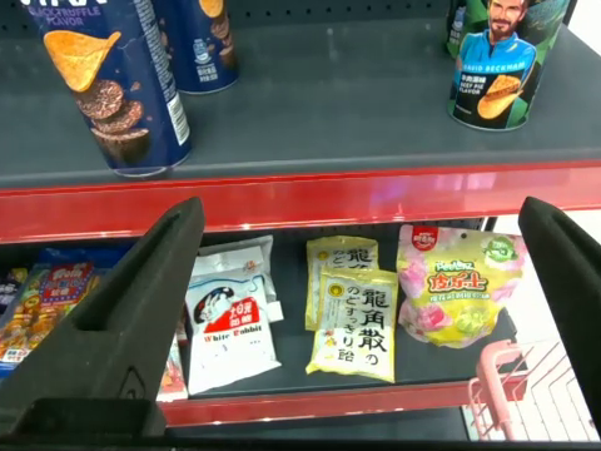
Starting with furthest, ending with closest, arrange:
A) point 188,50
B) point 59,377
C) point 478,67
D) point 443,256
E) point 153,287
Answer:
point 443,256 → point 188,50 → point 478,67 → point 153,287 → point 59,377

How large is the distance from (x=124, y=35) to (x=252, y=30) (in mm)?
290

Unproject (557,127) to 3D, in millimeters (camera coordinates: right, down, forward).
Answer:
(214, -82, 331)

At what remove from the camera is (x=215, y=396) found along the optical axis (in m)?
0.62

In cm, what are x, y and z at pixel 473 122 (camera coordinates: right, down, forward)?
(14.1, -8.4, 32.9)

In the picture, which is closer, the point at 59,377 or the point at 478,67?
the point at 59,377

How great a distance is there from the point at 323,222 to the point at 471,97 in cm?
15.3

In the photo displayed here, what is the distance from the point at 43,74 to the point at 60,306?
15.99 inches

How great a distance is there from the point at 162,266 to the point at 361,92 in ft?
1.07

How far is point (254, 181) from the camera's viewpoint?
303mm

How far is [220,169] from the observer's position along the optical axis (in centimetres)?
30.8

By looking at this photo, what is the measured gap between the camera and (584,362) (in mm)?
88

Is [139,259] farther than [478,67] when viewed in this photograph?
No

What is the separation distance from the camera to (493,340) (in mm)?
661

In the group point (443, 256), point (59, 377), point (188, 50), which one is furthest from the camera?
point (443, 256)

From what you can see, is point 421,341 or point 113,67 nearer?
point 113,67

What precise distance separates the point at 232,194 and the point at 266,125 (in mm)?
75

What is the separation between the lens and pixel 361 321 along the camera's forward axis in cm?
66.7

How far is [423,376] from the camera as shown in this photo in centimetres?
62.8

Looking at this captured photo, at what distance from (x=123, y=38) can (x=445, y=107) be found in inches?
10.05

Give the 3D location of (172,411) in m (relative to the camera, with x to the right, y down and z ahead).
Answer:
(-0.191, 0.279, 0.636)

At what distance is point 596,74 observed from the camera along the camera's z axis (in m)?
0.39

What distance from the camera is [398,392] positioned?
62.4cm
